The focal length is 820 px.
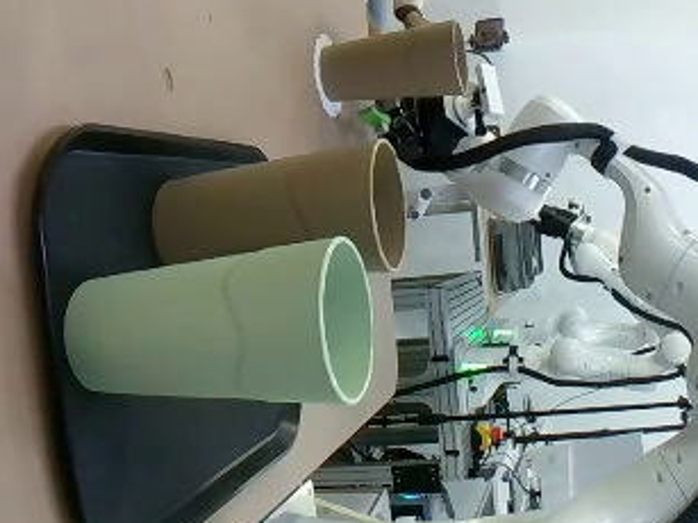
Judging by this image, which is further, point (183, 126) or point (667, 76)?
point (667, 76)

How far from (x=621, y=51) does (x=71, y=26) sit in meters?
3.198

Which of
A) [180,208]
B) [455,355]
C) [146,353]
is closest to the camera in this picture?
[146,353]

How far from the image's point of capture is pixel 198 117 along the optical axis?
626 millimetres

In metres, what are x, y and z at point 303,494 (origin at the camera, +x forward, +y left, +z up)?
(1.083, 0.066, -0.313)

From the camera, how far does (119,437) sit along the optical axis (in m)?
0.489

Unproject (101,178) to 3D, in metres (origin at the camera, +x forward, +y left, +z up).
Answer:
(0.491, 0.153, 0.051)

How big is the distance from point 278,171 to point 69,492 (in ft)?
0.766

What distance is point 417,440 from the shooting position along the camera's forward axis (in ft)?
8.587

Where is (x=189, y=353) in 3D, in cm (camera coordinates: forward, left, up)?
(41.1, 8.1, -4.6)

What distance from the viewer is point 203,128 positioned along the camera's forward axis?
0.636 metres

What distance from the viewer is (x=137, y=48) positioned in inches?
21.26

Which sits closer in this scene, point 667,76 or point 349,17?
point 349,17

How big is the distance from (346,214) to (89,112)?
17.0cm

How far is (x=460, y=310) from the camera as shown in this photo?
2.848 metres

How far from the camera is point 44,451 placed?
420 mm

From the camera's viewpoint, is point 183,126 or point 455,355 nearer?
point 183,126

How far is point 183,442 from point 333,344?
0.557 feet

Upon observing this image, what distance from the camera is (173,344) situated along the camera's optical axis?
1.358 ft

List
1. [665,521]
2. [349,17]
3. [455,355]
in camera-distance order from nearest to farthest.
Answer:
[665,521], [349,17], [455,355]

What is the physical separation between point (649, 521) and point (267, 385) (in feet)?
2.135

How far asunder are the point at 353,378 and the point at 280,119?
40.8cm

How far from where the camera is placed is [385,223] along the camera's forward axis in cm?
55.8
